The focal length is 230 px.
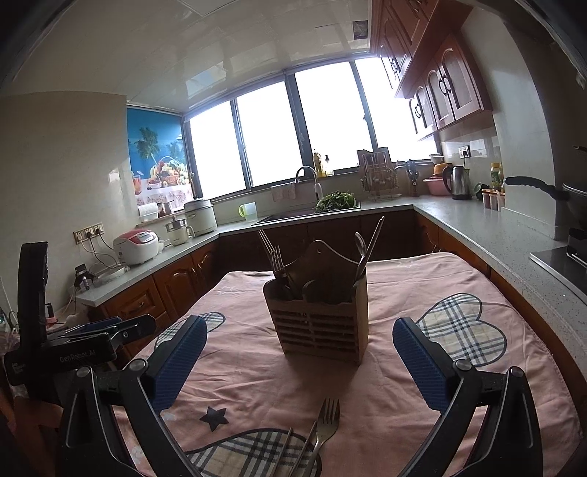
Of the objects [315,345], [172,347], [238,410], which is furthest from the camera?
[315,345]

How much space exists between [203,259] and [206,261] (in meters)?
0.036

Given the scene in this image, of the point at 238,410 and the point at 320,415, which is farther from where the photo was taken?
the point at 238,410

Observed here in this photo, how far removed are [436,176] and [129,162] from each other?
249.3cm

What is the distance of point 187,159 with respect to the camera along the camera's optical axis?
2.303m

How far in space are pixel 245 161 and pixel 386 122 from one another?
149.9cm

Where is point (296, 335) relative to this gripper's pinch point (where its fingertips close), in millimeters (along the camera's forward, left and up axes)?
(222, 3, -100)

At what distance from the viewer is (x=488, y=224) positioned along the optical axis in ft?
2.042

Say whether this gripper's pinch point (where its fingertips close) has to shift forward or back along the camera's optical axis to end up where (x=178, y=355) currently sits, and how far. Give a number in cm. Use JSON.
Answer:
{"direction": "back", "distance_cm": 5.1}

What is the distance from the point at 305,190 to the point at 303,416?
6.161ft

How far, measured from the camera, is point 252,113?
2068 mm

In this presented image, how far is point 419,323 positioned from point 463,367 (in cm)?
35.6

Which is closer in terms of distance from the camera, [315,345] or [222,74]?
[315,345]

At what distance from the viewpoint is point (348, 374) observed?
0.986 feet

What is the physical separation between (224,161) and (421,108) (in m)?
2.039

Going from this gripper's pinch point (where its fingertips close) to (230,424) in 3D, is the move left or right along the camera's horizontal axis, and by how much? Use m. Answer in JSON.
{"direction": "left", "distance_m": 0.095}

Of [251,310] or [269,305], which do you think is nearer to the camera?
[269,305]

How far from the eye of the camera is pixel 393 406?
22.1cm

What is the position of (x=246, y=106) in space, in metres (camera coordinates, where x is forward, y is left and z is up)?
(2.053, 0.566, 1.584)

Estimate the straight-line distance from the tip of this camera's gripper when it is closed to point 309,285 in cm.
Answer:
19.4

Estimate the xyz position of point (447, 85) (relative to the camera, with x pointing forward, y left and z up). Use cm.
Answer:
(73.9, -77.8, 87.1)

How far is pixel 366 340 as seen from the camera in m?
0.348

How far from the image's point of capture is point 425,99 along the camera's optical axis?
1.125 metres

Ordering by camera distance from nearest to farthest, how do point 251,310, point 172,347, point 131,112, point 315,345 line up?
point 172,347 → point 315,345 → point 251,310 → point 131,112

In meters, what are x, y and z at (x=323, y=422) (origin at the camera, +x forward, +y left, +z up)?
(0.224, -0.032, -0.215)

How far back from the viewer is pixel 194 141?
2.303 metres

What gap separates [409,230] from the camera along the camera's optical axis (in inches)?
51.56
